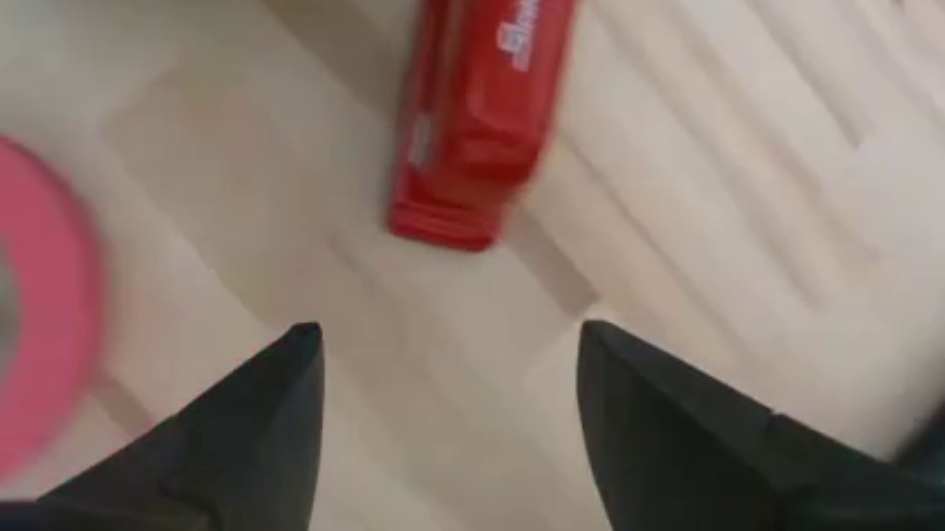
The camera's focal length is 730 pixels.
[request] From the TCP, which is closer: the red stapler at (496, 34) or the red-pink tape roll at (14, 202)?
[reply] the red stapler
